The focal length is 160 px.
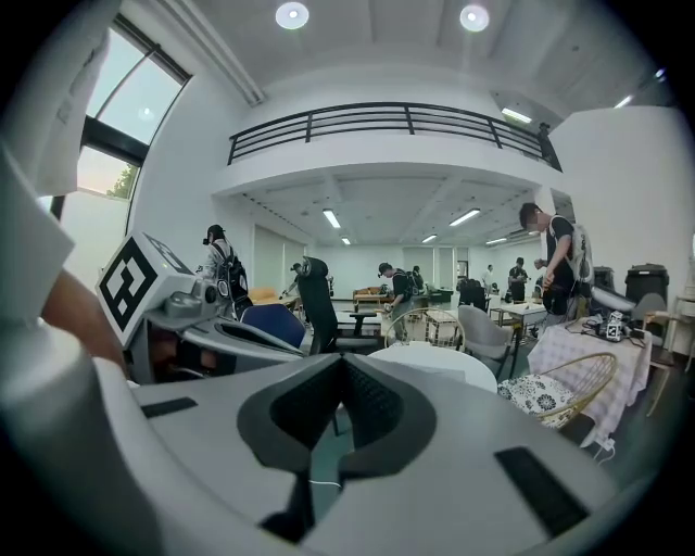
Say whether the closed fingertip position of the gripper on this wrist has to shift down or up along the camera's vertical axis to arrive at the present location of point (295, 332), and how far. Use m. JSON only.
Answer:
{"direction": "down", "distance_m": 0.355}

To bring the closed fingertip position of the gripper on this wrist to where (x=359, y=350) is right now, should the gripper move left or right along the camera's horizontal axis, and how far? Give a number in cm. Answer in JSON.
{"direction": "right", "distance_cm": 8.7}

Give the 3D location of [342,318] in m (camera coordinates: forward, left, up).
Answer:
(1.920, 0.039, -0.541)

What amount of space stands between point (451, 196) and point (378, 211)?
1.70m

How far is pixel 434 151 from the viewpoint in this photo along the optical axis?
63.88 inches

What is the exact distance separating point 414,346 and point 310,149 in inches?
96.54

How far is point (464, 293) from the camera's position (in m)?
3.03

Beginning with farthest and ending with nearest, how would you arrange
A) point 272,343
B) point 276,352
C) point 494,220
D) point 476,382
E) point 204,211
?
point 494,220
point 204,211
point 476,382
point 272,343
point 276,352

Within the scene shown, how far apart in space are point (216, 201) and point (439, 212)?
484.2cm

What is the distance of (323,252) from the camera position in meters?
5.59

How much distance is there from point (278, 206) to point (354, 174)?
6.793 ft

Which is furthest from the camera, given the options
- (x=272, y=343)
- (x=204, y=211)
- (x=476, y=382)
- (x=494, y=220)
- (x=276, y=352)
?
(x=494, y=220)

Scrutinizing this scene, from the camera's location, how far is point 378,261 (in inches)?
212.44

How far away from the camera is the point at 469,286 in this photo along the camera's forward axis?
2988mm

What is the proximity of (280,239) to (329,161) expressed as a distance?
10.350 feet

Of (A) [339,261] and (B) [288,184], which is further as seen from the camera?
(A) [339,261]

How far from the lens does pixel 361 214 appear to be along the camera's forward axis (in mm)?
4089

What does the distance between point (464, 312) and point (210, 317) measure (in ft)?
4.40

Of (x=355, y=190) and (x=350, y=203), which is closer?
(x=355, y=190)

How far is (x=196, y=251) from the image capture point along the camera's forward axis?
1.99 m

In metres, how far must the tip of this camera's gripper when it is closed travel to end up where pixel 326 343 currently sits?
1.12

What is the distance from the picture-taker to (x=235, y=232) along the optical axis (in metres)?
2.79

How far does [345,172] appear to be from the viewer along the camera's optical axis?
1.98 meters

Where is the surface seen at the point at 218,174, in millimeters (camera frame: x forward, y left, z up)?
(2098, 2146, 1682)

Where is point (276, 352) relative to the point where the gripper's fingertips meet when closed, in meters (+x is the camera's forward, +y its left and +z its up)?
(0.018, 0.052, -0.014)

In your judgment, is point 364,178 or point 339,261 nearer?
point 364,178

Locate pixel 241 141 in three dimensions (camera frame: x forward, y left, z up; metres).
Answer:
(2.199, 1.903, 2.415)
